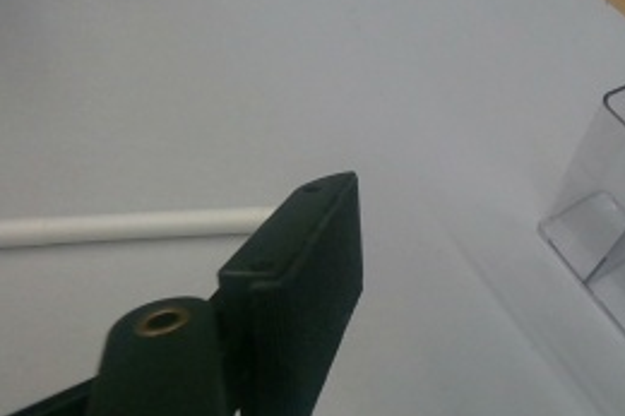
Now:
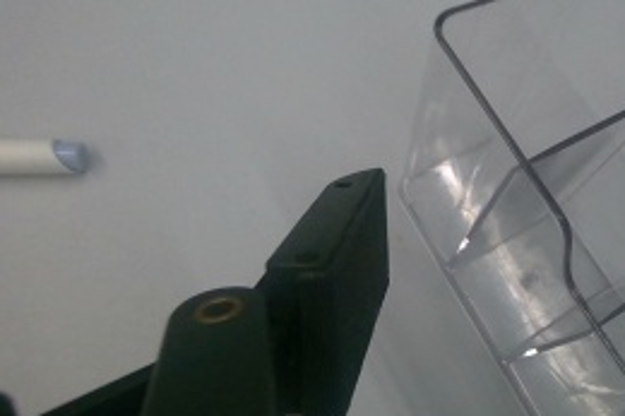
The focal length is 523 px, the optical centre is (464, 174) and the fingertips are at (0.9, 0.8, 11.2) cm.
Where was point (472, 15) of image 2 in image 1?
out of view
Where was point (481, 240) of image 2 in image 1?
[612, 260]
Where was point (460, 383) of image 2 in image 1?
[612, 366]
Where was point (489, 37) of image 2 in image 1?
out of view
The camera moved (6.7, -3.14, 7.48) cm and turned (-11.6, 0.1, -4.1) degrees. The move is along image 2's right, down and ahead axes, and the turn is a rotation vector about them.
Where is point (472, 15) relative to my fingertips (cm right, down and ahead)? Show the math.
Same point in image 1: out of view, so can't triangulate
Depth: about 14.0 cm
Right of the camera = (x - centre x) * depth / focal length = (472 - 464) * 14.0 / 523 = 0.2 cm
Down from the camera = (y - centre y) * depth / focal length = (15 - 174) * 14.0 / 523 = -4.3 cm
Offset = (right, down, depth) - fingertips = (0.2, -4.3, 14.0) - (0.9, 0.8, 11.2) = (-0.7, -5.1, 2.8) cm
Is that point where the fingertips would close? no
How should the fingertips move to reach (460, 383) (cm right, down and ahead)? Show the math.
Same point in image 1: (612, 366)
Lens distortion: small
Corrected for the turn = (612, 366) rotated by (11.6, -0.1, 4.1) degrees = (594, 262)
Disparity in x = 594 - 460 = 134 px
Pixels from centre = 594 - 464 = 130 px
Depth = (focal length * move right - pixels from centre * move ahead) / disparity = (523 * 6.7 - 130 * 7.48) / 134 = (3504.1 - 972.4) / 134 = 2531.7 / 134 = 18.9 cm
Right of the camera = (x - centre x) * depth / focal length = (460 - 464) * 18.9 / 523 = -0.1 cm
Down from the camera = (y - centre y) * depth / focal length = (383 - 174) * 18.9 / 523 = 7.6 cm
Offset = (right, down, depth) - fingertips = (-0.1, 7.6, 18.9) - (0.9, 0.8, 11.2) = (-1.0, 6.8, 7.7) cm
Is that point where the fingertips would close? no
